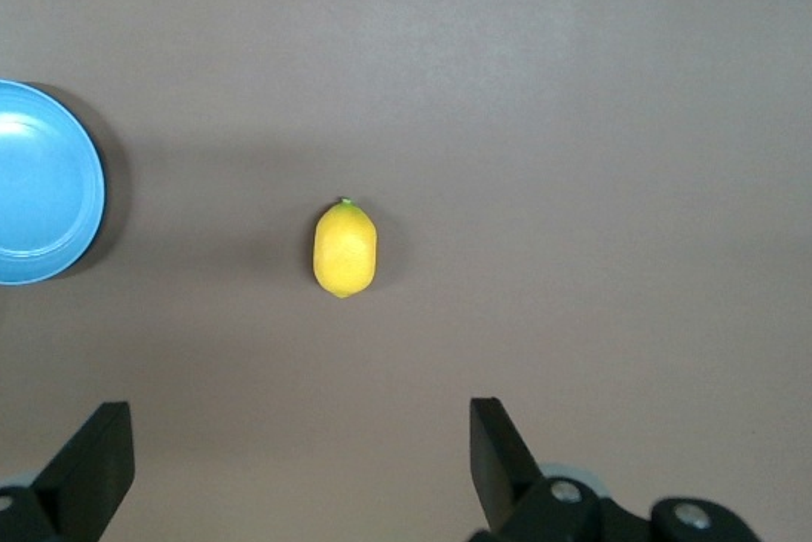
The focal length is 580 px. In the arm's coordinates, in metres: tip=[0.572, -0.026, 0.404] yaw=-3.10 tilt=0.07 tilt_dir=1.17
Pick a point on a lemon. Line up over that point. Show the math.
Lemon: at (345, 236)
Where the gripper would land: (336, 187)
Gap right in the picture ≈ 0.009 m
Gap up in the picture ≈ -0.034 m
Picture right, in the arm's axes = (cos(yaw), sin(yaw)) = (cos(-3.10), sin(-3.10)) = (-0.999, -0.042)
Picture up, in the arm's axes = (-sin(yaw), cos(yaw)) = (0.042, -0.999)
Move = gap right × picture right + gap up × picture up = 0.009 × (-0.999, -0.042) + (-0.034) × (0.042, -0.999) = (-0.010, 0.034) m
Target = tip + move = (0.572, -0.026) + (-0.010, 0.034) = (0.562, 0.008) m
Distance to move = √((-0.010)² + 0.034²) = 0.035 m
Lined up to begin with (within 0.02 m)? 0.035 ≥ 0.02, so no
